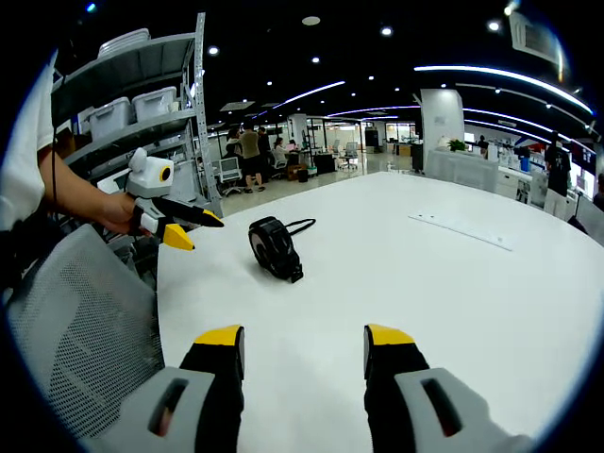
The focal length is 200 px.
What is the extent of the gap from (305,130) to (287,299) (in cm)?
601.2

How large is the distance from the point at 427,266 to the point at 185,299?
1.308ft

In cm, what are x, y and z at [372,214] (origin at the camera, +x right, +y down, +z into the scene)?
(17.7, -5.0, 50.5)

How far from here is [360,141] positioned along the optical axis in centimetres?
526.6

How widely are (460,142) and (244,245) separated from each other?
3.578 meters

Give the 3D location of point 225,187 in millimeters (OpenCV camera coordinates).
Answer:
(-1879, -1082, 4331)

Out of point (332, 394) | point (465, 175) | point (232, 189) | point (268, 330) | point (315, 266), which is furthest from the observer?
point (232, 189)

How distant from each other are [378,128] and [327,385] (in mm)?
6465

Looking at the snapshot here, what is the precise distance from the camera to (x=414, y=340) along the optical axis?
0.172m

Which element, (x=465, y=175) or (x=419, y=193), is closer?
(x=419, y=193)

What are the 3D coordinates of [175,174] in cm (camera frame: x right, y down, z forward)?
(-76.8, -35.0, 96.0)

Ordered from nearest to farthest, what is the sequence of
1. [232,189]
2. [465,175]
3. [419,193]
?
[419,193]
[465,175]
[232,189]

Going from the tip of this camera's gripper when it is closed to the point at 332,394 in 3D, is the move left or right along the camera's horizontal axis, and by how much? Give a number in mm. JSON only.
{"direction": "right", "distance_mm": 21}

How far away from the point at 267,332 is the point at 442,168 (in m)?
1.134

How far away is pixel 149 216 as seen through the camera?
0.218 m

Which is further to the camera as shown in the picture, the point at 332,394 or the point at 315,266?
the point at 315,266

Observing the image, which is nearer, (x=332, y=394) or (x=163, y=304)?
(x=332, y=394)

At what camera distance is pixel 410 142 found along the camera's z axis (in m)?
4.704

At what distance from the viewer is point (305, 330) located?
212 mm

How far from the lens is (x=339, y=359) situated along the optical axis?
0.171 m

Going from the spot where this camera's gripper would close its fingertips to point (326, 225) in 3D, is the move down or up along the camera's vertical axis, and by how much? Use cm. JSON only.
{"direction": "up", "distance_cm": 8.2}

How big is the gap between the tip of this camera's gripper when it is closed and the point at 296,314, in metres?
0.118

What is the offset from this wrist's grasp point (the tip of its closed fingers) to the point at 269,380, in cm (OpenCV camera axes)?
(-3.9, 8.2, 2.9)

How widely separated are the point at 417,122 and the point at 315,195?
5938 millimetres

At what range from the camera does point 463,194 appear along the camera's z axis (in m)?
0.607

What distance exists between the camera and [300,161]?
15.607 ft

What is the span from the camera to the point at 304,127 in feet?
17.623
